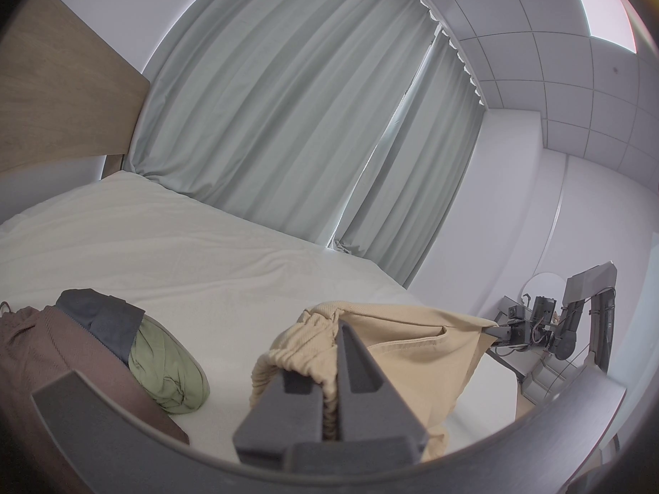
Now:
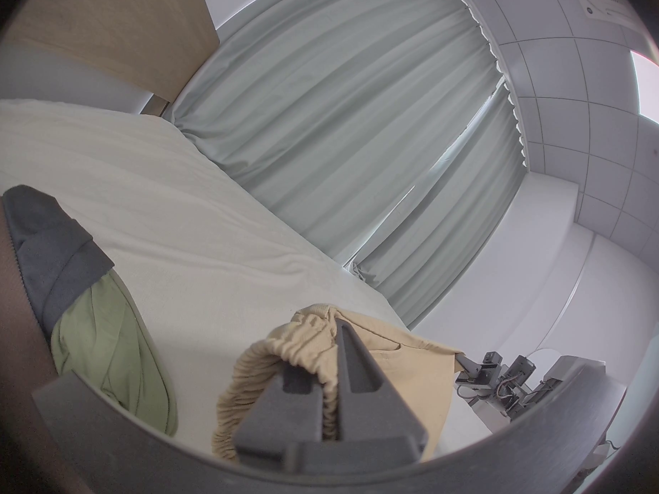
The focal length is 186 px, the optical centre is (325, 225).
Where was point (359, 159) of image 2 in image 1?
[310, 147]
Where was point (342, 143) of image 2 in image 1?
[291, 137]
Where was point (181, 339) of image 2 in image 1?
[200, 341]
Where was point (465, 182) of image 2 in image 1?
[422, 137]
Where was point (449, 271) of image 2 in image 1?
[430, 222]
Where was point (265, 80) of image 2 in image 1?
[202, 103]
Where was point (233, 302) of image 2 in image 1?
[228, 307]
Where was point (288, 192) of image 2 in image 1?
[256, 197]
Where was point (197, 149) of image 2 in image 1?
[163, 187]
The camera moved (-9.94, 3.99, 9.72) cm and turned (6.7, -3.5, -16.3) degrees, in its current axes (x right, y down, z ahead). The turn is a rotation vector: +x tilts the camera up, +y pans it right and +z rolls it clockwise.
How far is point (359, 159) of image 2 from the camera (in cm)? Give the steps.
Same point in image 1: (310, 147)
Lens distortion: small
Without the rotation = (310, 147) rotated by (-6.7, 3.5, 16.3) degrees = (340, 172)
Shift in x = 340 - 359 = -19 px
Pixels from centre = 340 - 325 = 15 px
Depth = (focal length × move right - pixels from centre × move ahead) / shift = (186 × (-9.94) - 15 × 9.72) / (-19) = (-1848.84 - 145.8) / (-19) = -1994.64 / (-19) = 105.0 cm
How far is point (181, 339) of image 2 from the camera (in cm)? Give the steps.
Same point in image 1: (200, 341)
Lens distortion: too large to triangulate
Depth by eye ≈ 15.6 cm
